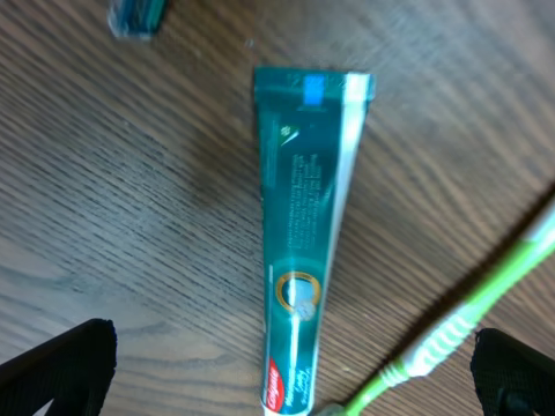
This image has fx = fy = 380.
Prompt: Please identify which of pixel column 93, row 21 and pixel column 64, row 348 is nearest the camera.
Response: pixel column 64, row 348

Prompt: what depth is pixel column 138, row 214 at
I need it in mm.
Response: approximately 130 millimetres

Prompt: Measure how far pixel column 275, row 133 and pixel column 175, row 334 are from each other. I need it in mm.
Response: approximately 94 millimetres

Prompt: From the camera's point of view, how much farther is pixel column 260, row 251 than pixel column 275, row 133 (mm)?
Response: approximately 27 millimetres

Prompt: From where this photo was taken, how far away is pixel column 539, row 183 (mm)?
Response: approximately 129 millimetres

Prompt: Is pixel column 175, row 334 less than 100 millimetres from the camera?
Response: no

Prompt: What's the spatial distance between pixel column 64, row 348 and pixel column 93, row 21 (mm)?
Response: approximately 85 millimetres

